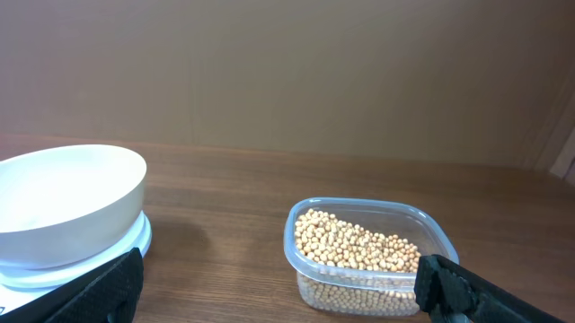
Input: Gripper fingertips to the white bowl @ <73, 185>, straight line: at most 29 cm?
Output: No
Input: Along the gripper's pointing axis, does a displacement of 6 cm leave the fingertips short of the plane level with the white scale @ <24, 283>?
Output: Yes
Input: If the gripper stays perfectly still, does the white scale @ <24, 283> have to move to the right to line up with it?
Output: Yes
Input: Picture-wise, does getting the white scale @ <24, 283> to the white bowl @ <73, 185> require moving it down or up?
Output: Up
